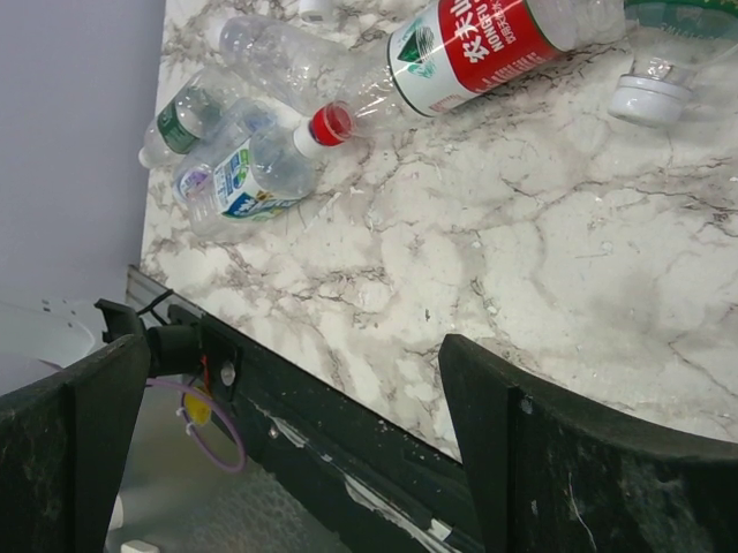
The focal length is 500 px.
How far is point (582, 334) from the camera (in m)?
0.286
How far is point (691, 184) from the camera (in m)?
0.247
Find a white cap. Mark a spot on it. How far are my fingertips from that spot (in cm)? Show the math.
Where the fingertips would meet: pixel (290, 341), depth ≈ 14.9 cm
White cap: pixel (647, 103), depth ≈ 22.2 cm
Forward = object depth − fingertip depth = 22.2 − 14.9 = 7.3 cm
Right of the fingertips ≈ 15.7 cm
Down from the fingertips ≈ -9.8 cm
Distance = √(forward² + right² + down²) = √(7.3² + 15.7² + (-9.8)²) = 19.9 cm
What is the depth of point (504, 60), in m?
0.278
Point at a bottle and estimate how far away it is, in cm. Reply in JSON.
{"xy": [189, 115], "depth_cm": 56.0}
